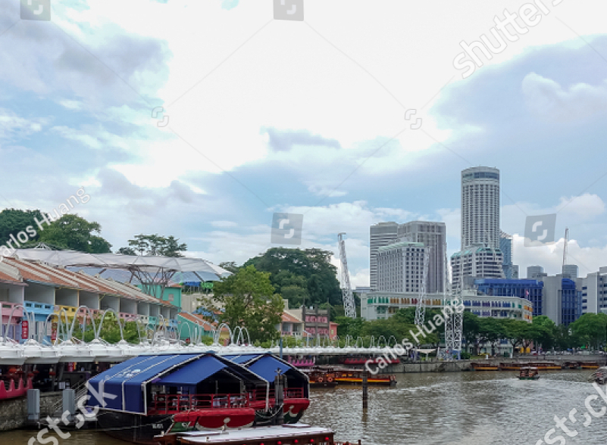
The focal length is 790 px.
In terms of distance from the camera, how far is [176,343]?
63.4m

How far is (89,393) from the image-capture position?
130ft

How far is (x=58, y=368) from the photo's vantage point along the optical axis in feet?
162

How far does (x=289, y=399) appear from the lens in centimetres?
4162

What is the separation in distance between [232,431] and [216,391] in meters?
13.8

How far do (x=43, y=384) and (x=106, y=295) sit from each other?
3286cm

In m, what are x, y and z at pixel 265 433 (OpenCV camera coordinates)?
(-1.24, 6.86, 25.18)

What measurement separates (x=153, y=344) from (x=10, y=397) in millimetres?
17713

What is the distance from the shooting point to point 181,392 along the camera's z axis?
1417 inches

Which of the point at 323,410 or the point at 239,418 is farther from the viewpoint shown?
the point at 323,410

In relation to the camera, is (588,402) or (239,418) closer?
(239,418)

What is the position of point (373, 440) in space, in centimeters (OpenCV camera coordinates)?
(342, 1074, 3827)

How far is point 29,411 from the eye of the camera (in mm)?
40008

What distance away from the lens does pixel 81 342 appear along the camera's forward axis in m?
47.3

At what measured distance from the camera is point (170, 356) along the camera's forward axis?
40461 mm

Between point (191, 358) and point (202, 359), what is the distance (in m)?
0.55

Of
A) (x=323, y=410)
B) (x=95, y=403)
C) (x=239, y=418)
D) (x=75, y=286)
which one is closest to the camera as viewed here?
(x=239, y=418)

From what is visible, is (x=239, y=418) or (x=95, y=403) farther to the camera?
(x=95, y=403)

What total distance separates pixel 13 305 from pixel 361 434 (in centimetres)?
3207

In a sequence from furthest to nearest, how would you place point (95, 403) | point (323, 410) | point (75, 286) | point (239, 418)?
point (75, 286)
point (323, 410)
point (95, 403)
point (239, 418)

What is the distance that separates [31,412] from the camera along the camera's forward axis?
39.9m

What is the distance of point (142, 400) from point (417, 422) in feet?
61.9

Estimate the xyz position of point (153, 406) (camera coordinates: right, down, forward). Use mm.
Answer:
(-6826, 8354, 35158)
